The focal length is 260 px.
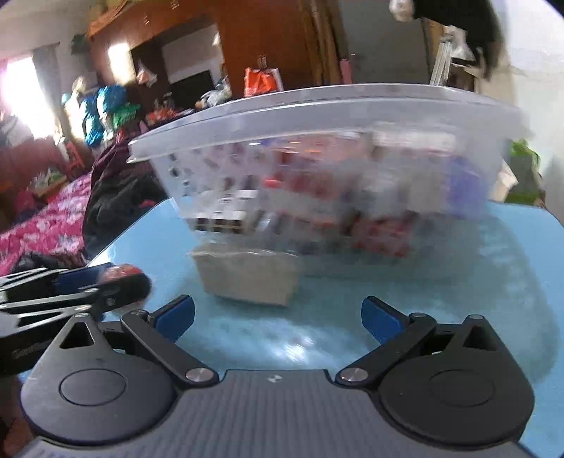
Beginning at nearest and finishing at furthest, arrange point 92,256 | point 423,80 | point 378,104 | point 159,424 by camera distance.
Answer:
point 159,424, point 378,104, point 92,256, point 423,80

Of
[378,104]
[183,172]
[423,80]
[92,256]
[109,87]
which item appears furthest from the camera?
[109,87]

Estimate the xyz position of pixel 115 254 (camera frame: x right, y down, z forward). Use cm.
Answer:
(-21.3, 2.4, 29.6)

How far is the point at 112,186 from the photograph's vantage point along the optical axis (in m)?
0.89

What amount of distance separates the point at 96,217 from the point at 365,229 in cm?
90.1

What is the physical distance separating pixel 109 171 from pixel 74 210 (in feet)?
1.07

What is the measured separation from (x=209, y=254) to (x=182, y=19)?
2837 millimetres

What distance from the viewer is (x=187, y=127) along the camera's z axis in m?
0.14

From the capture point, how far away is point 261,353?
155 mm

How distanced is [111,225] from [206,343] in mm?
779

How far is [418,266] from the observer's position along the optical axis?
0.562 ft

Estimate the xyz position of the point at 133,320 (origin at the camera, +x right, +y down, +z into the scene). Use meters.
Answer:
(-0.051, 0.030, 0.079)

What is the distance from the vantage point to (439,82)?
48.29 inches

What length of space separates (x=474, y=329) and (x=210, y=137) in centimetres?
15.7

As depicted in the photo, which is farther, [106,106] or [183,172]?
[106,106]

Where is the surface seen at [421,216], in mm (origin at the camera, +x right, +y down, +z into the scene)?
(88, -12, 145)

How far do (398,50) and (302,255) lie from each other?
255.2 cm

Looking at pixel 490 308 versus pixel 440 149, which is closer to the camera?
pixel 440 149

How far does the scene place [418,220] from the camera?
148 mm

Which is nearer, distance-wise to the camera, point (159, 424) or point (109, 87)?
point (159, 424)

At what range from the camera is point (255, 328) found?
173 millimetres

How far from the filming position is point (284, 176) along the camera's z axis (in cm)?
15.6

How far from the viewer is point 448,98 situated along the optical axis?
201 millimetres
